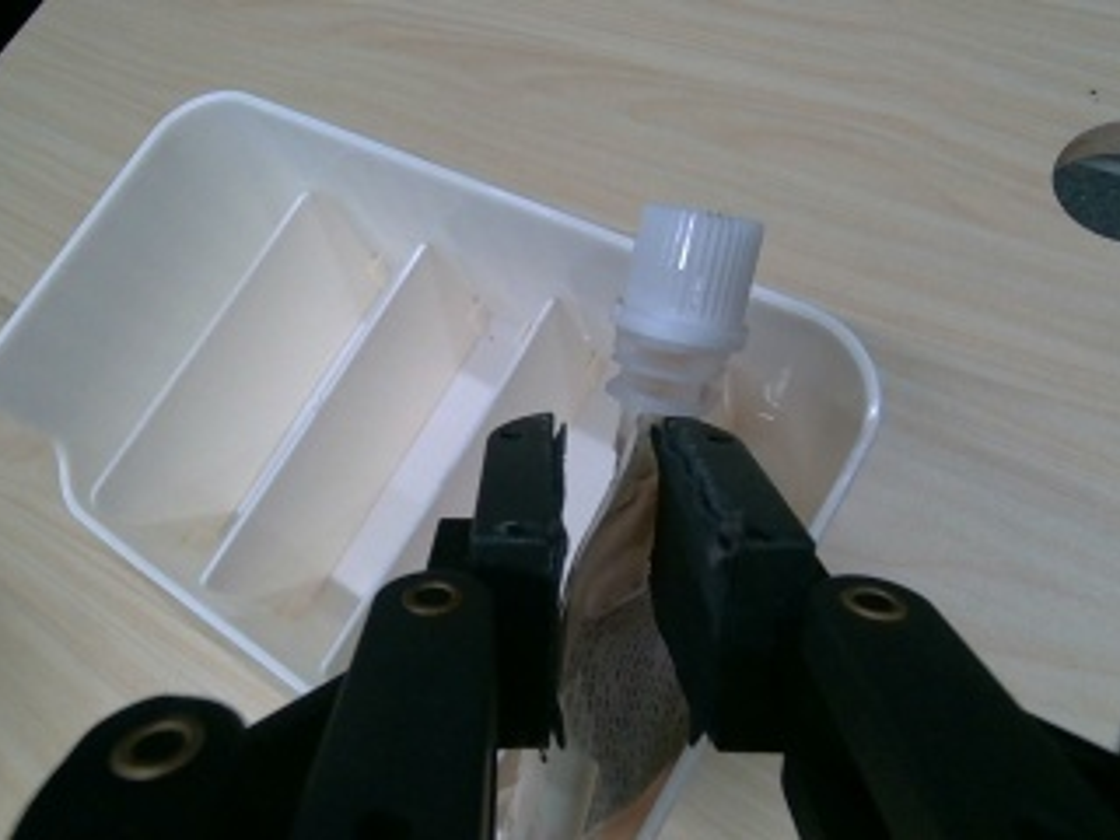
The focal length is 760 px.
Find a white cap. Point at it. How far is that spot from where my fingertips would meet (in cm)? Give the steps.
Where the fingertips would meet: at (591, 464), depth ≈ 11.2 cm
White cap: at (694, 260), depth ≈ 10.1 cm
Forward = object depth - fingertip depth = 10.1 - 11.2 = -1.1 cm
Right of the fingertips ≈ 1.3 cm
Down from the fingertips ≈ -2.8 cm
Straight-line distance = sqrt(forward^2 + right^2 + down^2) = sqrt((-1.1)^2 + 1.3^2 + (-2.8)^2) = 3.3 cm
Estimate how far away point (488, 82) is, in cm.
33.7
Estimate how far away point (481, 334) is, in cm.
28.9
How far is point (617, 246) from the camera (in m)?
0.187
